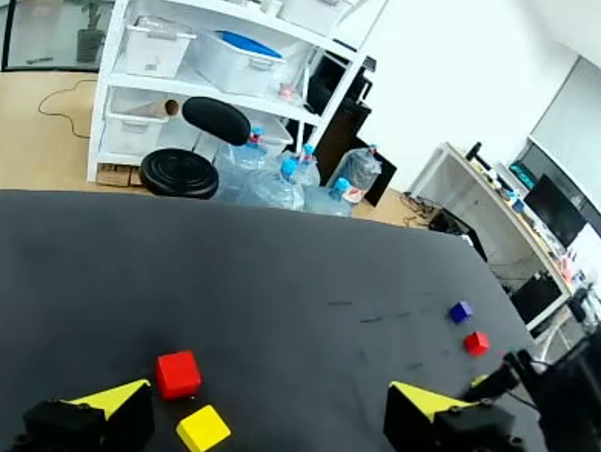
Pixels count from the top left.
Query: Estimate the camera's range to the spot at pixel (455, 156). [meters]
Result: The depth is 2.51 m.
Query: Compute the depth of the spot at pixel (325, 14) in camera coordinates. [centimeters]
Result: 126 cm or so.
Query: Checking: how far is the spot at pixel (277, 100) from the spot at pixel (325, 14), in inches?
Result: The distance is about 21 in.
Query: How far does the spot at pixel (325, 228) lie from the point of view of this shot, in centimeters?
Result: Its depth is about 54 cm.
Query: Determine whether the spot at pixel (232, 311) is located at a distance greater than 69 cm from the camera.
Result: No
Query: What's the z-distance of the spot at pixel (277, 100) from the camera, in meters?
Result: Close to 1.59 m.
